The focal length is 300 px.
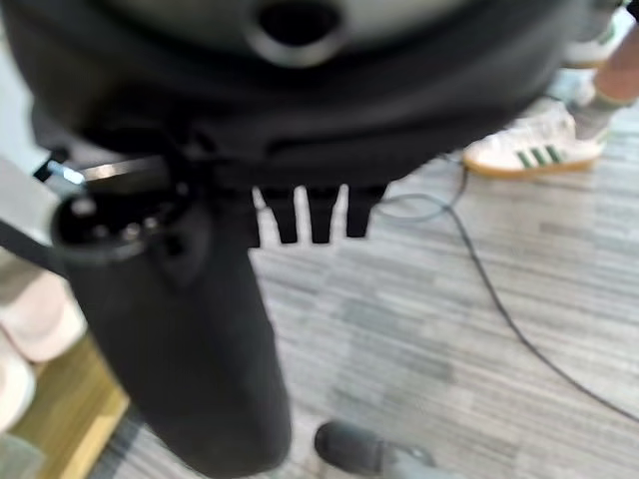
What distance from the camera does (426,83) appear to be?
56mm

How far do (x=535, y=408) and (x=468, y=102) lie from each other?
58.2 centimetres

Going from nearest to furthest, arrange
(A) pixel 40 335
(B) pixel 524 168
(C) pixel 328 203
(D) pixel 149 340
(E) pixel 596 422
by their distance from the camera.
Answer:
(D) pixel 149 340 < (C) pixel 328 203 < (A) pixel 40 335 < (E) pixel 596 422 < (B) pixel 524 168

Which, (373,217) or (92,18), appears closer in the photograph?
(92,18)

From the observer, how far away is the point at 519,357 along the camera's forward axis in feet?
1.673

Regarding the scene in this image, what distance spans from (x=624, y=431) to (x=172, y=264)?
25.63 inches

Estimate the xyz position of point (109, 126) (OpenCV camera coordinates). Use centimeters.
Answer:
(-4.2, -2.5, 6.1)

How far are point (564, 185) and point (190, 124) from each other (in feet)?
2.731

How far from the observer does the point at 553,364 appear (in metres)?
0.495

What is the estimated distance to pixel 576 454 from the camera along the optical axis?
0.429 m

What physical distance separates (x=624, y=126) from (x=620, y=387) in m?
0.625

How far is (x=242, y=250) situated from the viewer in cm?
9.2

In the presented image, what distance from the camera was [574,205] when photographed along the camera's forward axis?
2.082 ft

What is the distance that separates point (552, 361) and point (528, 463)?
0.527ft

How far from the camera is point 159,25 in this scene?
4.8cm

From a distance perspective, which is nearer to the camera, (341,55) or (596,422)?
(341,55)

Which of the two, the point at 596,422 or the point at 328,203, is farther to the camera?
the point at 596,422

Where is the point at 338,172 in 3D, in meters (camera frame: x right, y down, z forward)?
(0.005, -0.018, 0.070)

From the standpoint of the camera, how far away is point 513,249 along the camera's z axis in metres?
0.612

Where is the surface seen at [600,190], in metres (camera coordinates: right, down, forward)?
(0.595, -0.124, 0.640)

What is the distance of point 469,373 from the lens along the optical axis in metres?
0.513

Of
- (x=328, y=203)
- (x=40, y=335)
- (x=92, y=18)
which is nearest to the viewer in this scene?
(x=92, y=18)

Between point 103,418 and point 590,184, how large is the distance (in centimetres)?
103.7
